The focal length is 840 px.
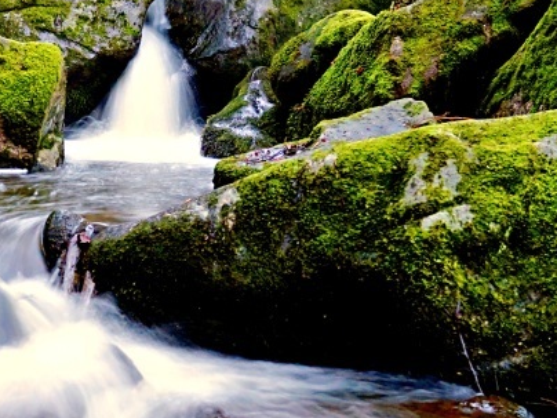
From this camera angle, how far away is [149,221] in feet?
17.1

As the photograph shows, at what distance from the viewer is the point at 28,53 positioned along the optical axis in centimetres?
922

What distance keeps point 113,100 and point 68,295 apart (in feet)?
26.9

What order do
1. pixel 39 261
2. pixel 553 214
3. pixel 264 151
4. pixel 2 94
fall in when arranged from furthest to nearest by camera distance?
pixel 2 94 > pixel 264 151 > pixel 39 261 > pixel 553 214

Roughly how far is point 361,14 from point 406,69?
244cm

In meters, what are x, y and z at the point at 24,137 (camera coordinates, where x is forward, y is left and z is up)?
(9.32, 2.90, 0.83)

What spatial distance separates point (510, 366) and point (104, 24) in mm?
10405

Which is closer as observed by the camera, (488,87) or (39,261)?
(39,261)

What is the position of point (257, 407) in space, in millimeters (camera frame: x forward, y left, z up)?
(4268, 116, -1000)

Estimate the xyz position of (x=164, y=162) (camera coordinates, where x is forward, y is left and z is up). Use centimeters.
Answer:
(1127, 154, 63)

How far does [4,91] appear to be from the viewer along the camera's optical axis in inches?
355

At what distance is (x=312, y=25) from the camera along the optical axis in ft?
43.0

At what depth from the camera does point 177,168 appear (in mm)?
10655

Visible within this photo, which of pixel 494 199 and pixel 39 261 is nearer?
pixel 494 199

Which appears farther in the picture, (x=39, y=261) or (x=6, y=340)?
(x=39, y=261)

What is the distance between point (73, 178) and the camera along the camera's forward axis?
931cm

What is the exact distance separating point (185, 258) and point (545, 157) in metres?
2.00

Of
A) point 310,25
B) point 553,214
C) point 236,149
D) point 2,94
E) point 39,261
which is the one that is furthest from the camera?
point 310,25

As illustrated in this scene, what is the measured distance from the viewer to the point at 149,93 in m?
13.4

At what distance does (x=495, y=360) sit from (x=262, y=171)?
64.2 inches

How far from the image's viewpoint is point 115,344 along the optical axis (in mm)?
5077

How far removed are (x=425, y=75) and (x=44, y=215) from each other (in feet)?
13.9

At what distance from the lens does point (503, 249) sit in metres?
4.56
